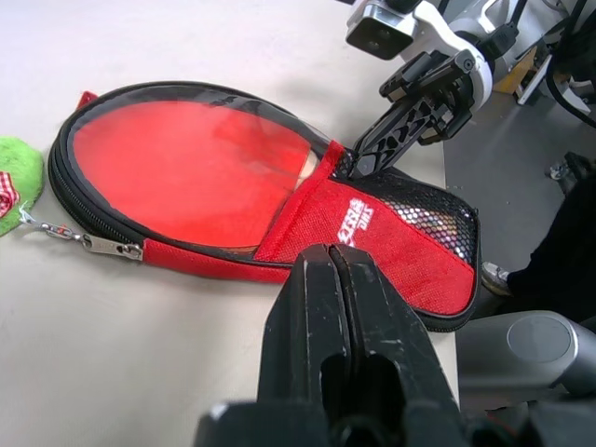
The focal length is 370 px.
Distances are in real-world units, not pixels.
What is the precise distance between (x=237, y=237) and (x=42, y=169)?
0.12m

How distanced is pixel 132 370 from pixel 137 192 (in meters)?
0.10

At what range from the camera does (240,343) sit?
174mm

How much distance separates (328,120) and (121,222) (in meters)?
0.20

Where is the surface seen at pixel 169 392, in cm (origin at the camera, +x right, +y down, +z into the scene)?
(-5.3, 6.9, 15.3)

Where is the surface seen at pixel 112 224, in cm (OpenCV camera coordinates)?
(-9.2, -0.1, 18.3)

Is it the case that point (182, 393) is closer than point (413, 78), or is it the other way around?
point (182, 393)

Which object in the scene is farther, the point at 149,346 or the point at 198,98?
the point at 198,98

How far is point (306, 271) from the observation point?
2.98 inches

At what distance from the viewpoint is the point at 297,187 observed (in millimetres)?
241

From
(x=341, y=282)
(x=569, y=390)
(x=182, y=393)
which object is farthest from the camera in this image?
(x=569, y=390)

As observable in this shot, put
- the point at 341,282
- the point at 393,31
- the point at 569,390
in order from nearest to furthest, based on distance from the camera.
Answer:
the point at 341,282, the point at 393,31, the point at 569,390

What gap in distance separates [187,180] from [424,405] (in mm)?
196

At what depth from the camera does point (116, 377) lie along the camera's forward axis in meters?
0.15

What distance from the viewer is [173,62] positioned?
333 mm

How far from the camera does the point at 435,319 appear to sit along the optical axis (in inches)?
7.96

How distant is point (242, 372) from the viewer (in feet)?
0.54

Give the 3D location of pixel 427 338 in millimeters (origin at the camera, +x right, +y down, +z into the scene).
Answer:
(23, 20, 64)

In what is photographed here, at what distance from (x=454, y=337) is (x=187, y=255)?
159 millimetres

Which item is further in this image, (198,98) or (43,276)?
(198,98)

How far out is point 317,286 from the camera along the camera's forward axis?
7.1cm

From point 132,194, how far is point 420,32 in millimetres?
206

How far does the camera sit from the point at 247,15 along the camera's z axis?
1.563 ft
